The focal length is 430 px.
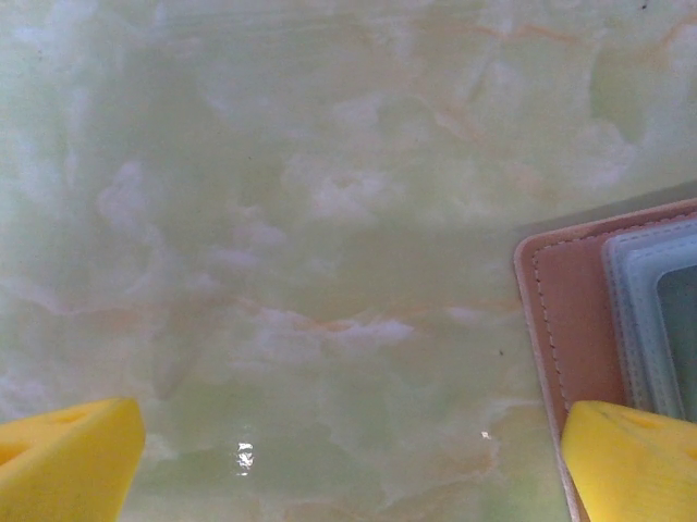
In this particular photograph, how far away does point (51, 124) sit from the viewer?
9.6 centimetres

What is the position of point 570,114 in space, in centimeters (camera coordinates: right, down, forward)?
(4.8, -3.2, 9.2)

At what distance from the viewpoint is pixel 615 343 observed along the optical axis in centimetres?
9.3

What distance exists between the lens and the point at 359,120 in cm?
9.3

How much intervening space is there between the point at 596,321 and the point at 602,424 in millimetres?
24

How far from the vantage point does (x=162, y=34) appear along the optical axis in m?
0.094

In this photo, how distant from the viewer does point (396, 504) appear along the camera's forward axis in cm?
9.7

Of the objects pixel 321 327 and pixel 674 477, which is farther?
pixel 321 327

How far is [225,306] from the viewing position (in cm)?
9.6

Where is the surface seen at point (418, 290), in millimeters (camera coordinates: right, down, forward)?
(16, 7, 95)

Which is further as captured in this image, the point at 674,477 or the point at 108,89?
the point at 108,89

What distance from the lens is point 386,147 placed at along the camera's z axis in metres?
0.093

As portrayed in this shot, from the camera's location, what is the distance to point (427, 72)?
9.2cm

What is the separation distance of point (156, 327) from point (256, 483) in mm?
43

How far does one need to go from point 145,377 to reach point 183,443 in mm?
18

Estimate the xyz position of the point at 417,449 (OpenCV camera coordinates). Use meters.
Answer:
(0.016, 0.043, 0.097)

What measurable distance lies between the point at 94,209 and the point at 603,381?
0.395 ft

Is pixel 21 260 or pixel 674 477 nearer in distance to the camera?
pixel 674 477

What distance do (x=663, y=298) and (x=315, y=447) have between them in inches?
3.22

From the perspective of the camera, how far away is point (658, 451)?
0.218 feet

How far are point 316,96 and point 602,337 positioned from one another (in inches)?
3.23
